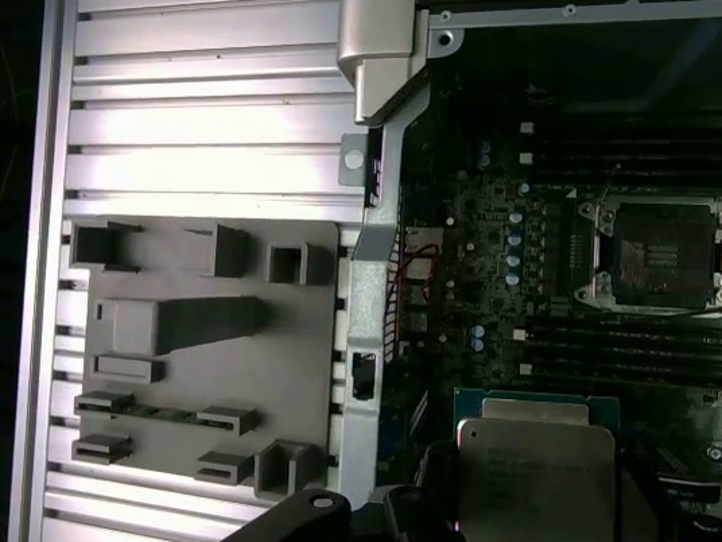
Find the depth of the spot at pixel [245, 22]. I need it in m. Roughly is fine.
0.43 m

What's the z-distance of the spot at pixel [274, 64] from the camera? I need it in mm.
419 mm

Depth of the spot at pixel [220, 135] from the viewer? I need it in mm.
429 mm

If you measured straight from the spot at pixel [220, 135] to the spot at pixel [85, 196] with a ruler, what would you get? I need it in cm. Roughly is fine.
14 cm

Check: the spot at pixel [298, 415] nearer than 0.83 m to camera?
yes

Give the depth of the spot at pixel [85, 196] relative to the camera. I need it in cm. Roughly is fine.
46 cm

